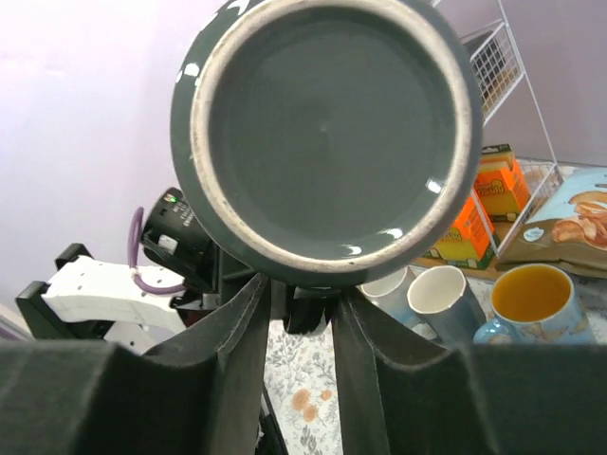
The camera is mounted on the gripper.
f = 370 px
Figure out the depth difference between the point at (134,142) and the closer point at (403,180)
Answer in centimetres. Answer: ~62.3 centimetres
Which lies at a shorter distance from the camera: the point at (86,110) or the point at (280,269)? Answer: the point at (280,269)
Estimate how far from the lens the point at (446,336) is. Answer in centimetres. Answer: ~50.9 centimetres
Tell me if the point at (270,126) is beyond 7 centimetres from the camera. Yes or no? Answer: yes
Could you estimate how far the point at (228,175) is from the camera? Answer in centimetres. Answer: ~11.3 centimetres
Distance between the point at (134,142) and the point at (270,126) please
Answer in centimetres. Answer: ~72.3 centimetres
